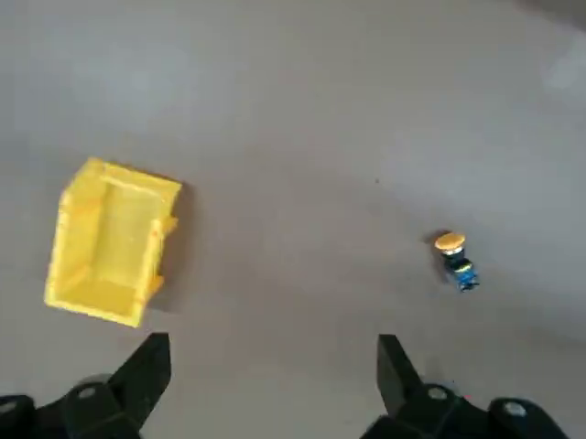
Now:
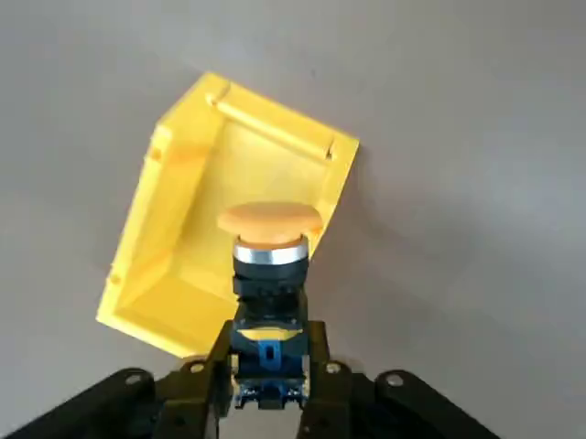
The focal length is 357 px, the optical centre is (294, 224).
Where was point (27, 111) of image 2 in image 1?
out of view
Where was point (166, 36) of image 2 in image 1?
[68, 142]
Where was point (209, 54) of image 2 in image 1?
[94, 150]
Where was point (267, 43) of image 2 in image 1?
[125, 141]
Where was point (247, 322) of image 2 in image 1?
moved
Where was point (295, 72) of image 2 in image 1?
[143, 155]
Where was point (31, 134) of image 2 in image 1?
out of view
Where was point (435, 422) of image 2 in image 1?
on the gripper
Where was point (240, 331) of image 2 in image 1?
moved
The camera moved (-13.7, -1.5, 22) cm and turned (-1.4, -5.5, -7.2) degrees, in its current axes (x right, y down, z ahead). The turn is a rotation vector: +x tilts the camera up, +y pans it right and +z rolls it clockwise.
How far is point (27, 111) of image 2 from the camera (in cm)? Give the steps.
In image 1: out of view, so can't triangulate
Estimated depth ≈ 27.1 cm
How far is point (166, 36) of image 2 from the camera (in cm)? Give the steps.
In image 1: (68, 142)
Lens distortion: small
Corrected for the turn = (68, 142) rotated by (1.4, 5.5, 7.2) degrees = (124, 113)
Shift in y = 113 − 36 = 77 px
Pixels from centre = 113 − 224 = -111 px
Depth = (focal length × move down − pixels from centre × move ahead) / shift = (357 × (-1.5) − (-111) × 22) / 77 = (-535.5 − (-2442)) / 77 = 1906.5 / 77 = 24.8 cm
